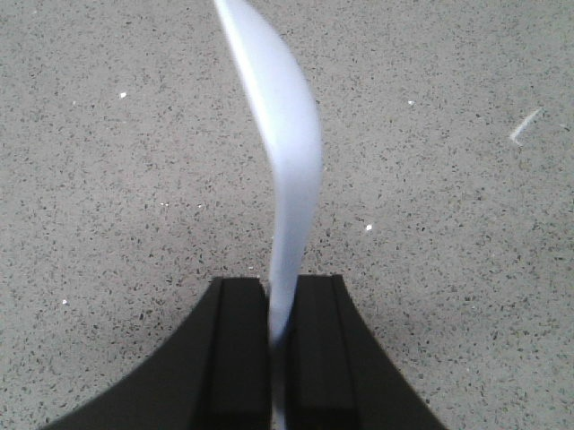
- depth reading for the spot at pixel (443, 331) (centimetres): 28.6
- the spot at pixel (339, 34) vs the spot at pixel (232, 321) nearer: spot at pixel (232, 321)
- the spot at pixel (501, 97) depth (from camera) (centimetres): 35.1
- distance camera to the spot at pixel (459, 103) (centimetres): 34.9
